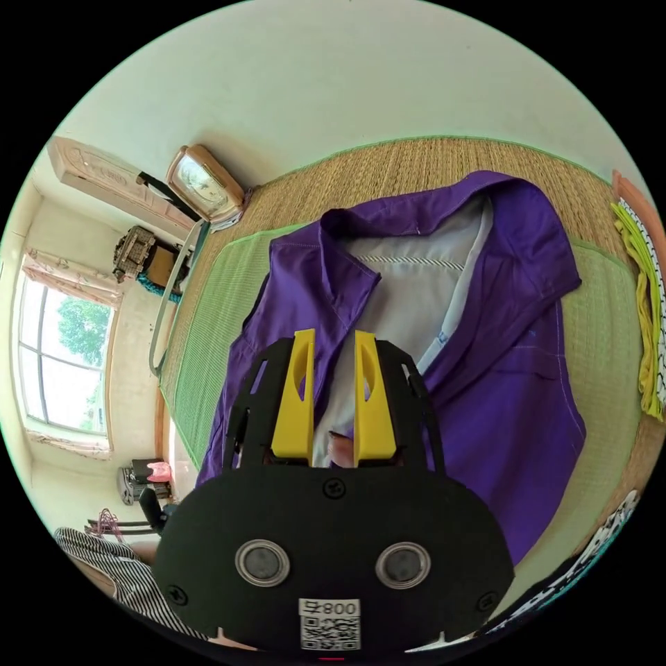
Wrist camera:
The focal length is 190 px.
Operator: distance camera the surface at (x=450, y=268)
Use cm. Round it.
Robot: approximately 19 cm
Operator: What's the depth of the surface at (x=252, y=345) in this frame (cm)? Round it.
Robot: approximately 33 cm
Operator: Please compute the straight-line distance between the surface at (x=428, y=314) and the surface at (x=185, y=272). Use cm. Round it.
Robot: approximately 218 cm
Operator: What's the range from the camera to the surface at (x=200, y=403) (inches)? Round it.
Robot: approximately 18 in
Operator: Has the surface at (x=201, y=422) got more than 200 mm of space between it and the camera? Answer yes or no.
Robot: yes
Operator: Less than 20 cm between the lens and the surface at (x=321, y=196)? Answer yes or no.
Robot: no
